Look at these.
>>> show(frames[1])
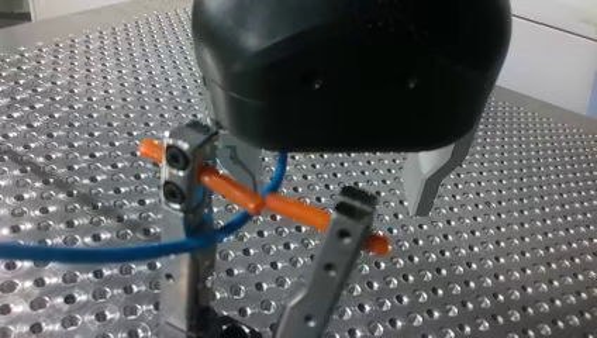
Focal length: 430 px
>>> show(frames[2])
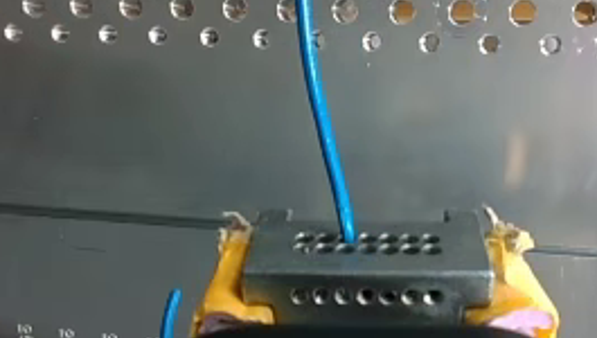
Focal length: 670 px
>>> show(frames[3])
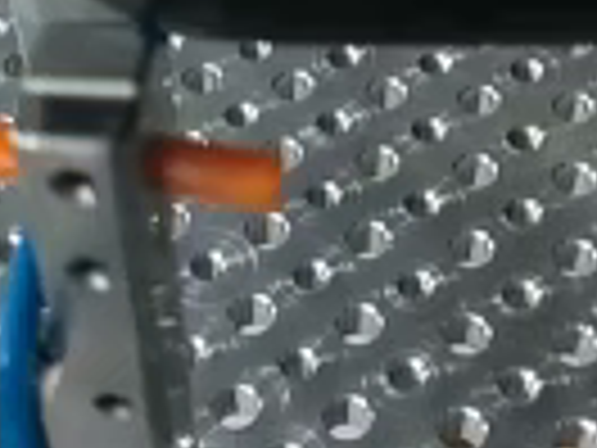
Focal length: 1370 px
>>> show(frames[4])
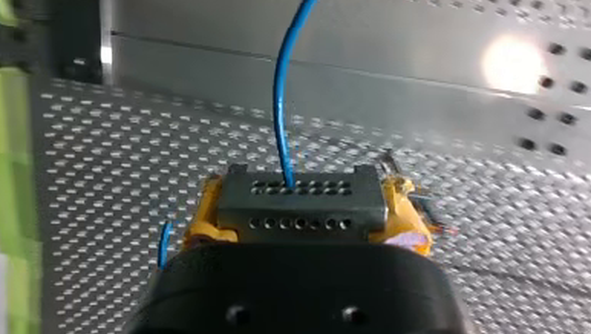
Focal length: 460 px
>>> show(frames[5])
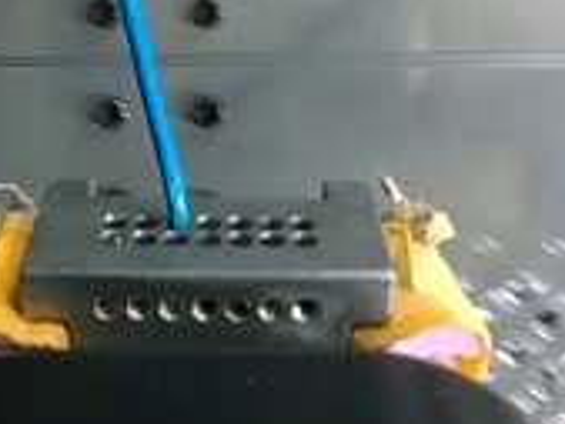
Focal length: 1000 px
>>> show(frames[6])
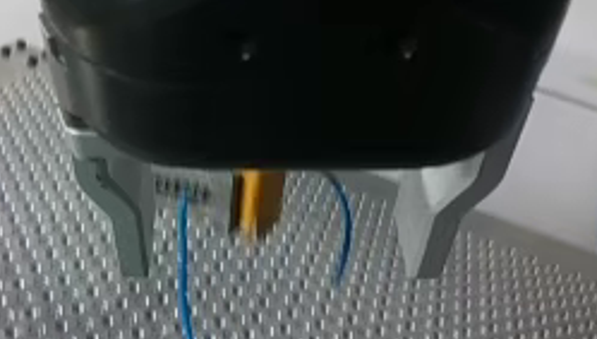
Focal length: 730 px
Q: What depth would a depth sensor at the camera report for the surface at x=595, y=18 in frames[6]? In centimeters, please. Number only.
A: 115.9
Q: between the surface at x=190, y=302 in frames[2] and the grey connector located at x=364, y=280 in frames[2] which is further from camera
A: surface at x=190, y=302 in frames[2]
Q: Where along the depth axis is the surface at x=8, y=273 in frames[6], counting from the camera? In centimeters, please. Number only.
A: 43.6
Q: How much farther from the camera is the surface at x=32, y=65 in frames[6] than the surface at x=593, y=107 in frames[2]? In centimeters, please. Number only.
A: 51.3
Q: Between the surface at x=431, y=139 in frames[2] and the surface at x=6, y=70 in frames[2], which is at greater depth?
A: surface at x=6, y=70 in frames[2]
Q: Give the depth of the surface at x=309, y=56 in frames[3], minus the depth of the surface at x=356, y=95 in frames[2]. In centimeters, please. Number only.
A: 6.1
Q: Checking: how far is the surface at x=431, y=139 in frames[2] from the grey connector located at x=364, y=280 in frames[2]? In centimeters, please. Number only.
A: 13.3
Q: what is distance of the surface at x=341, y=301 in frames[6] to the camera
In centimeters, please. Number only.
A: 52.4
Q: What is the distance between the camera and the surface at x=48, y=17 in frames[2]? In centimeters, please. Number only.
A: 27.0
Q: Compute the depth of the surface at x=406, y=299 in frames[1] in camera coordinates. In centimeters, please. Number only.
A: 27.3
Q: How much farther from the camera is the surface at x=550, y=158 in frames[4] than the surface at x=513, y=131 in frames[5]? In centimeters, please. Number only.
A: 15.7
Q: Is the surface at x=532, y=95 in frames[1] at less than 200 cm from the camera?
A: yes
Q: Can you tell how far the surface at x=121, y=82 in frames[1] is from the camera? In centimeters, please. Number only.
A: 41.3
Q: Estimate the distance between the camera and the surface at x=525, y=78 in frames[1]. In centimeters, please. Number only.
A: 103.7
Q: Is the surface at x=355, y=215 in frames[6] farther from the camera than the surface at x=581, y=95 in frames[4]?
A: yes
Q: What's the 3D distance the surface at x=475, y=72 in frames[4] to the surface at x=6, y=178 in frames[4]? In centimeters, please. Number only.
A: 49.5
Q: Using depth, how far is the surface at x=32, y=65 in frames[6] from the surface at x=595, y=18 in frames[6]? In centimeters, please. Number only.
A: 83.8
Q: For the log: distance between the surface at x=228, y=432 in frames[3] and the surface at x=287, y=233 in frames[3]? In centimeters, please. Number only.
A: 4.5
